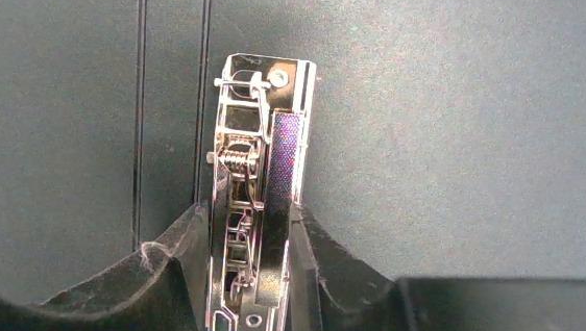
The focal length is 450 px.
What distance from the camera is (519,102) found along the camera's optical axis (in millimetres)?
148

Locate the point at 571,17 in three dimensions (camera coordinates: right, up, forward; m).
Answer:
(0.086, 0.046, 0.143)

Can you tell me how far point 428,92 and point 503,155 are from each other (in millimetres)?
34

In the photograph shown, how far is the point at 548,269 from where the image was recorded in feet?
0.537

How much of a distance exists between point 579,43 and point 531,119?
0.027 m

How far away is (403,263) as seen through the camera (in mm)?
161

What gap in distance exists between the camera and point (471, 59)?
144 millimetres

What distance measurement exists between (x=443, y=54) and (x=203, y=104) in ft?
0.254

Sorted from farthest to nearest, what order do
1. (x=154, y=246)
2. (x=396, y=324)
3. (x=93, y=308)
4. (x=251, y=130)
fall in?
(x=251, y=130) > (x=154, y=246) > (x=93, y=308) > (x=396, y=324)

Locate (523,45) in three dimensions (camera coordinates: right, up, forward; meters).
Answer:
(0.072, 0.038, 0.144)

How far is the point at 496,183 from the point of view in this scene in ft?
0.508

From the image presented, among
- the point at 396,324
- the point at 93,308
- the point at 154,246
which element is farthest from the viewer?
the point at 154,246

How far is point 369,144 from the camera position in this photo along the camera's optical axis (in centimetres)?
14.9

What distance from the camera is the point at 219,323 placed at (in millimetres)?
153

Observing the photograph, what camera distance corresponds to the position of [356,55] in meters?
0.142

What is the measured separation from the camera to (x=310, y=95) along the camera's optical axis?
139 millimetres

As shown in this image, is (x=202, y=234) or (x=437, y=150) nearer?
(x=202, y=234)

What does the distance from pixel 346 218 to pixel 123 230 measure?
7.7 cm

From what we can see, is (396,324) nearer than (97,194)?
Yes

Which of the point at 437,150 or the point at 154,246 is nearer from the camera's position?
the point at 154,246

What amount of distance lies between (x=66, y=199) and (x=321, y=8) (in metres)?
0.106

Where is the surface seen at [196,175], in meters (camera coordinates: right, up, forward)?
(-0.032, -0.003, 0.150)
